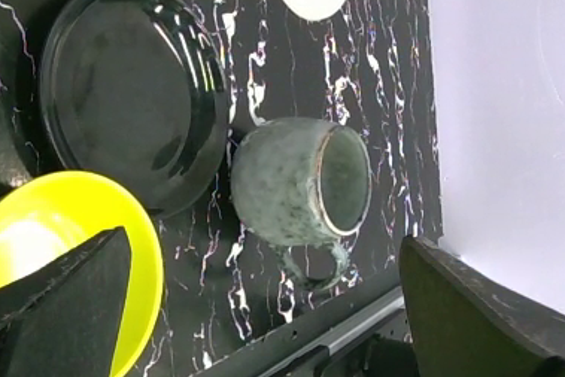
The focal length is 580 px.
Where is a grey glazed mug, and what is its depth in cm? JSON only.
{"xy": [300, 176], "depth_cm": 39.0}
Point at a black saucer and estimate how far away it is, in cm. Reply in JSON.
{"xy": [131, 90], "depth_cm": 36.9}
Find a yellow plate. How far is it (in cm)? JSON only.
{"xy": [58, 210], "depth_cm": 30.3}
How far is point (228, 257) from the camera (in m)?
0.45
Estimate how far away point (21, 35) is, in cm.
31.2
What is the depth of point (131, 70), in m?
0.37
